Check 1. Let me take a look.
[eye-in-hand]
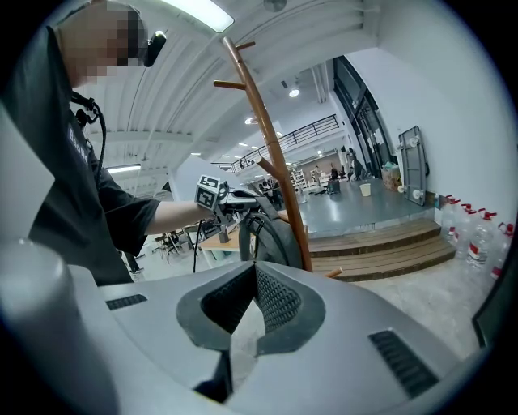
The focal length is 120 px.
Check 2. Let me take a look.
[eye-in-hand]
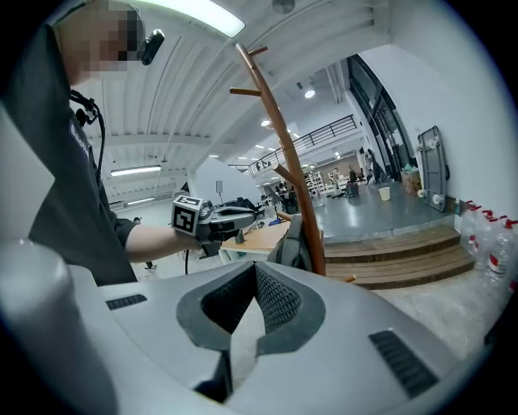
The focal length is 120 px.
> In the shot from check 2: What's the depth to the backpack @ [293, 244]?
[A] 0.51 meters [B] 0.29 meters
B
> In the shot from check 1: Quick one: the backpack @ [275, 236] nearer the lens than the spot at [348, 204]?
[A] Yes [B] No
A
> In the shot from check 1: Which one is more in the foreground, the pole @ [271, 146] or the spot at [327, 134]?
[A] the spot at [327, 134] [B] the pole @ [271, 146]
B
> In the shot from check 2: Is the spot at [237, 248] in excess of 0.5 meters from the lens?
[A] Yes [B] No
A
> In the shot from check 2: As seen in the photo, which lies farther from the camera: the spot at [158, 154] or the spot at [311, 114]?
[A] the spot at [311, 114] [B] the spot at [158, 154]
A
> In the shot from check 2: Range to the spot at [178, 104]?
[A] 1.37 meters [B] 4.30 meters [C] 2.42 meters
A
